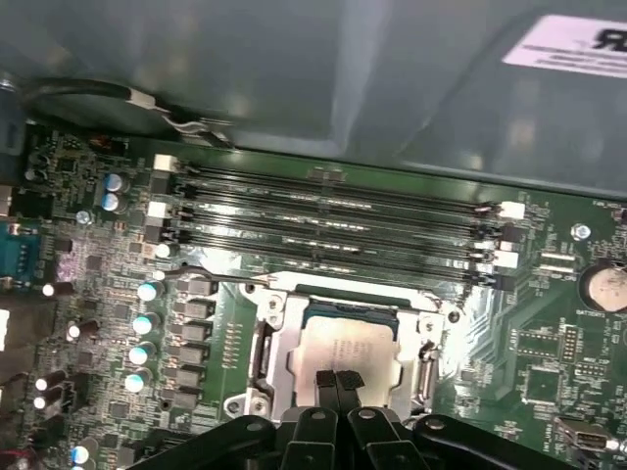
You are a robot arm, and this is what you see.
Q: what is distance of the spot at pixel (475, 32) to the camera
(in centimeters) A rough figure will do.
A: It's about 7 cm away.
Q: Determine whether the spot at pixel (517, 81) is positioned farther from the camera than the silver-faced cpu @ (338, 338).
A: No.
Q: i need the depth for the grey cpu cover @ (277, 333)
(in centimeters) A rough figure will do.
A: The depth is 17 cm.
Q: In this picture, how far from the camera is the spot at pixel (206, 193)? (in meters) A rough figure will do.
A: Close to 0.18 m.
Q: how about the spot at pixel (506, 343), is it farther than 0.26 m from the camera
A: No.
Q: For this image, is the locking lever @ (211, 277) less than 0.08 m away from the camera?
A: No.
